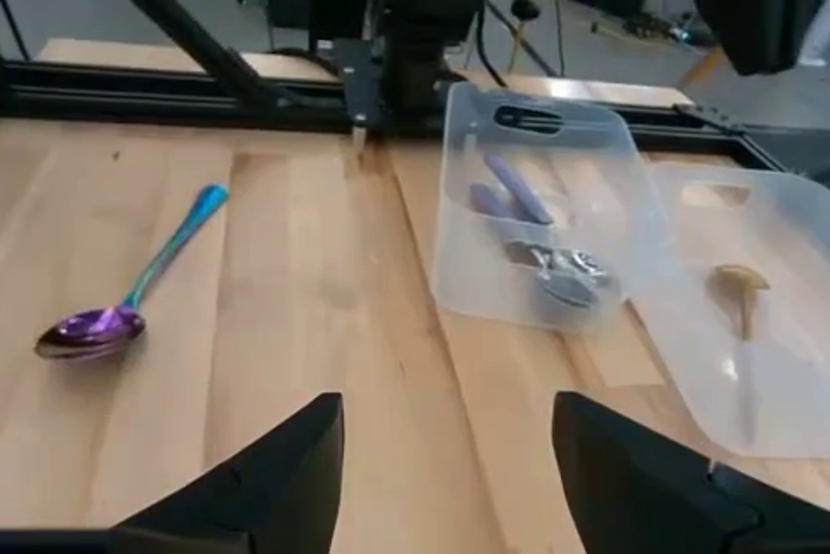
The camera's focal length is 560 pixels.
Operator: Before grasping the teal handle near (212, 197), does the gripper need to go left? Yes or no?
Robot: yes
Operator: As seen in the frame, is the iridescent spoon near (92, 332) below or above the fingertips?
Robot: above
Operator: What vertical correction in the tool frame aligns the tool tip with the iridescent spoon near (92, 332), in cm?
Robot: down: 5.6 centimeters
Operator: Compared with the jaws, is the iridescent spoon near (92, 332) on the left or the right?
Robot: left
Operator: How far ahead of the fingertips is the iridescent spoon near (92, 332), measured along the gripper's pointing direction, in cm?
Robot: about 17.6 centimeters
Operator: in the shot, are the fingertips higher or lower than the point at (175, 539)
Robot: higher
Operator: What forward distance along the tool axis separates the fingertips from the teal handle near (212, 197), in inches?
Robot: about 13.1 inches
